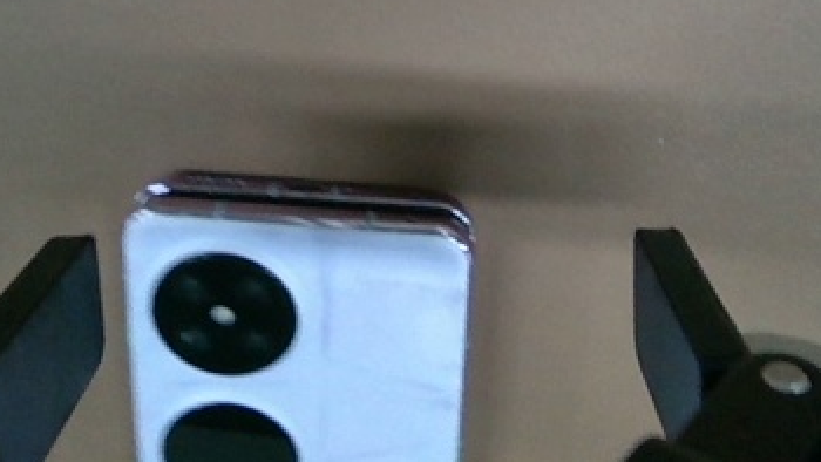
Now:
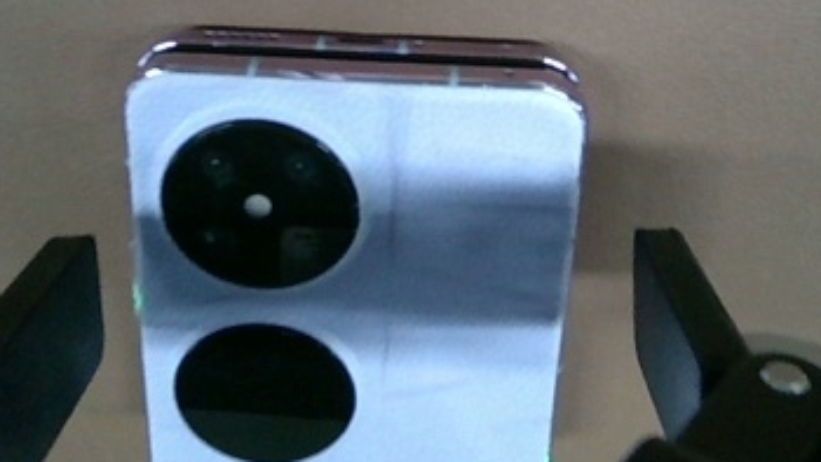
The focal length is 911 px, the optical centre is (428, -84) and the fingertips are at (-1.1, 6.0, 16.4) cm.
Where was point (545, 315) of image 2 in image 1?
[442, 404]
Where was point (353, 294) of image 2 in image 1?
[295, 381]
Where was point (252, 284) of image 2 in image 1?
[218, 372]
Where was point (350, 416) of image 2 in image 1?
out of view
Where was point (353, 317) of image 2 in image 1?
[295, 399]
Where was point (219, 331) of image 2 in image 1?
[193, 407]
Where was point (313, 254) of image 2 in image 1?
[263, 350]
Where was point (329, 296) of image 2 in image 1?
[277, 383]
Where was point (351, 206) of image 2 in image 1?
[291, 317]
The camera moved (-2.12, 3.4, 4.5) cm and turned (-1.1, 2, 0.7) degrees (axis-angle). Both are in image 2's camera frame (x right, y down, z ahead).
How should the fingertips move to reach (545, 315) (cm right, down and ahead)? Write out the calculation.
In image 1: (442, 404)
Lens distortion: small
Without the rotation = (442, 404) rotated by (1.1, -2, -0.7) degrees = (416, 382)
Disparity in x = 416 - 545 = -129 px
Pixels from centre = 416 - 428 = -12 px
Depth = (focal length × move right - pixels from centre × move ahead) / disparity = (911 × (-2.12) - (-12) × 4.5) / (-129) = (-1931.32 - (-54)) / (-129) = -1877.32 / (-129) = 14.6 cm
Right of the camera = (x - centre x) × depth / focal length = (545 - 428) × 14.6 / 911 = 1.9 cm
Down from the camera = (y - centre y) × depth / focal length = (315 - (-84)) × 14.6 / 911 = 6.4 cm
Offset = (right, down, depth) - fingertips = (1.9, 6.4, 14.6) - (-1.1, 6.0, 16.4) = (3.0, 0.4, -1.8) cm
Between the fingers? maybe
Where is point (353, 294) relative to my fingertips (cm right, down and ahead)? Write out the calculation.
In image 1: (295, 381)
Lens distortion: small
Without the rotation = (295, 381) rotated by (1.1, -2, -0.7) degrees = (269, 363)
Disparity in x = 269 - 353 = -84 px
Pixels from centre = 269 - 428 = -159 px
Depth = (focal length × move right - pixels from centre × move ahead) / disparity = (911 × (-2.12) - (-159) × 4.5) / (-84) = (-1931.32 - (-715.5)) / (-84) = -1215.82 / (-84) = 14.5 cm
Right of the camera = (x - centre x) × depth / focal length = (353 - 428) × 14.5 / 911 = -1.2 cm
Down from the camera = (y - centre y) × depth / focal length = (294 - (-84)) × 14.5 / 911 = 6.0 cm
Offset = (right, down, depth) - fingertips = (-1.2, 6.0, 14.5) - (-1.1, 6.0, 16.4) = (-0.1, 0.0, -1.9) cm
Between the fingers? yes
